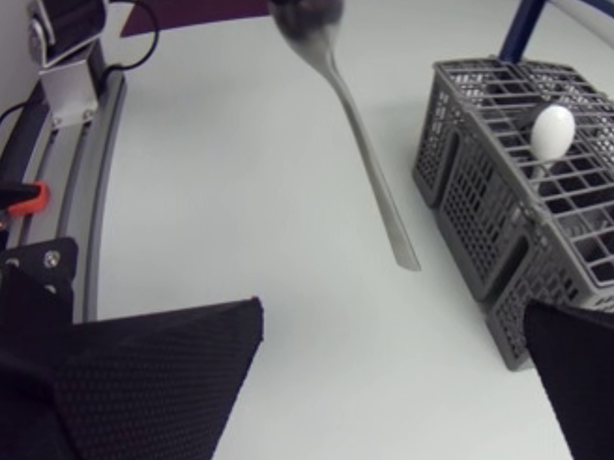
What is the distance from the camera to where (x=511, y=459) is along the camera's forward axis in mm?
223

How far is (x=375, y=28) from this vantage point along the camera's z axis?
1.969 feet

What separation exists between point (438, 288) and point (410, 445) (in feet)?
0.405

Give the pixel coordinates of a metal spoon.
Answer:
(360, 129)

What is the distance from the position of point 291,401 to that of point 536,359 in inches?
7.69

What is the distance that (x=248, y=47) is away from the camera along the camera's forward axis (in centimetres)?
55.5

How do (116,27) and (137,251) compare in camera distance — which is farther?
(116,27)

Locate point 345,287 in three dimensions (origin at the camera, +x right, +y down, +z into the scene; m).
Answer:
(0.028, 0.043, 0.315)

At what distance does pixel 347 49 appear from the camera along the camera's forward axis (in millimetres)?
551

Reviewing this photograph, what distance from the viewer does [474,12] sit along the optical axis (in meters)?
0.681

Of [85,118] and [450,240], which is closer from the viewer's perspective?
[450,240]

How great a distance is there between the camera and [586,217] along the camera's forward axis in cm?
19.9

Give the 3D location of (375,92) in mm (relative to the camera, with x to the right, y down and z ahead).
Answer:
(78, -163, 481)

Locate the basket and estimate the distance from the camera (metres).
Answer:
[584,193], 0.208 metres

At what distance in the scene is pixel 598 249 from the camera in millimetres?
186

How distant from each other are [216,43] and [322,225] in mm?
369

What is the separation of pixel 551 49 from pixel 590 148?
498mm

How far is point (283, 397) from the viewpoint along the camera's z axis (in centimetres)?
26.3

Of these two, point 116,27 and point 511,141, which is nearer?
point 511,141
